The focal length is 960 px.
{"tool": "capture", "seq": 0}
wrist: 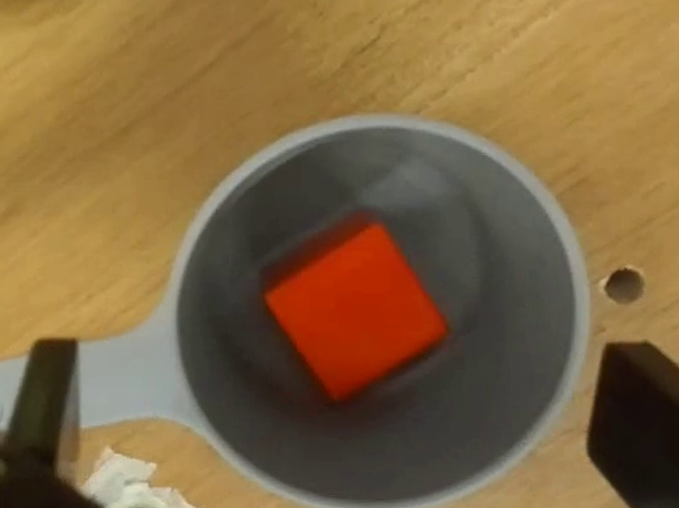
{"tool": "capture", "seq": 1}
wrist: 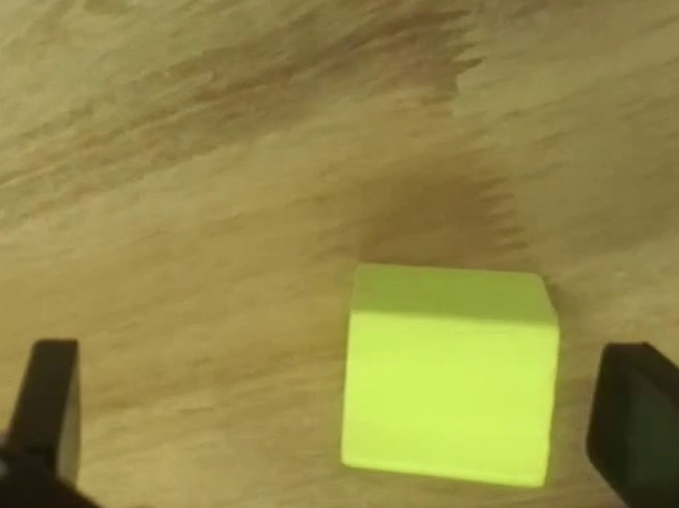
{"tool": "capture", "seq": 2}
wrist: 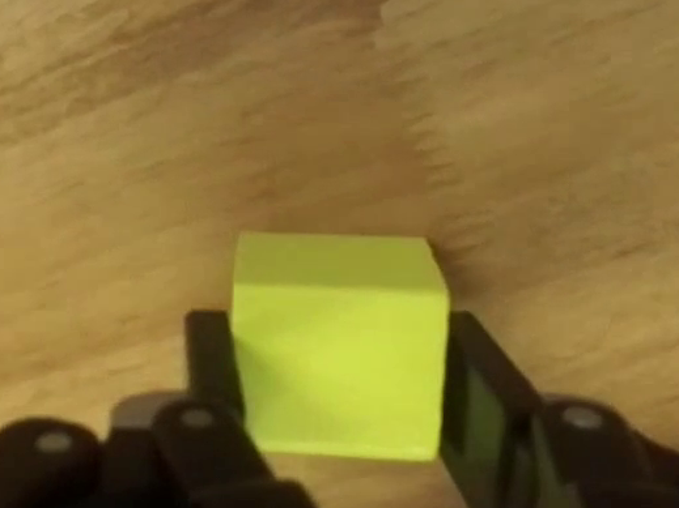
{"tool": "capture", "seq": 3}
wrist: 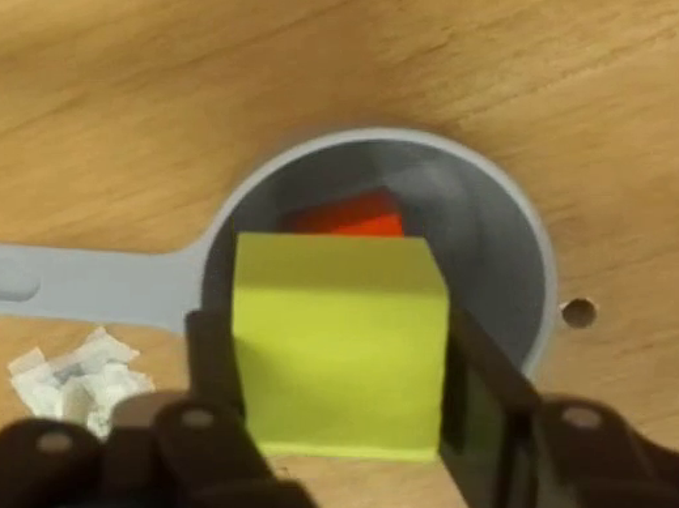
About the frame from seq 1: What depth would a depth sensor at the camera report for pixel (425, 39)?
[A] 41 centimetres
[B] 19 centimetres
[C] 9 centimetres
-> [B] 19 centimetres
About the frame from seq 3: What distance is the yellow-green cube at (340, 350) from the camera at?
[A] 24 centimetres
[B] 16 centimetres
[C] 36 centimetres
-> [B] 16 centimetres
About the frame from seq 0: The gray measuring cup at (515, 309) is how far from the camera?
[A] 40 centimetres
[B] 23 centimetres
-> [B] 23 centimetres
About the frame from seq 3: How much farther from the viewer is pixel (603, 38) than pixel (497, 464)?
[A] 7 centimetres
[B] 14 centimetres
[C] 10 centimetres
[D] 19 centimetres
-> [B] 14 centimetres
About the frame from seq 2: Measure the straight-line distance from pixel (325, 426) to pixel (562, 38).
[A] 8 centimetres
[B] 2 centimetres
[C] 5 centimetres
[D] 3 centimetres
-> [A] 8 centimetres
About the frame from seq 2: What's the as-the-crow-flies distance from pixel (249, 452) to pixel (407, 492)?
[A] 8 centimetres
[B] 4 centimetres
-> [A] 8 centimetres
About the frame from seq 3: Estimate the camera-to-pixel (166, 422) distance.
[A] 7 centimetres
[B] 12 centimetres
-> [B] 12 centimetres
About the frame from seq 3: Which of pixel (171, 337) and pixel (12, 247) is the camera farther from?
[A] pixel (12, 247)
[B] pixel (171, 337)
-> [B] pixel (171, 337)
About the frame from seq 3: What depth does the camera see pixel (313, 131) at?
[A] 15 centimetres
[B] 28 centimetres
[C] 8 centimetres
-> [B] 28 centimetres
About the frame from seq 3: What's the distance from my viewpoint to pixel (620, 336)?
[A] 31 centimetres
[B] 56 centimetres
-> [A] 31 centimetres
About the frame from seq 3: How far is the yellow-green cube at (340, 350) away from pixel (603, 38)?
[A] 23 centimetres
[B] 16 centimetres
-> [B] 16 centimetres
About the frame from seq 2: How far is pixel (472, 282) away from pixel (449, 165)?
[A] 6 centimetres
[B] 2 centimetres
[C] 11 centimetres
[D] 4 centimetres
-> [B] 2 centimetres
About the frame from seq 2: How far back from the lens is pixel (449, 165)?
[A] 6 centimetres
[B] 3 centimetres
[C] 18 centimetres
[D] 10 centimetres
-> [C] 18 centimetres
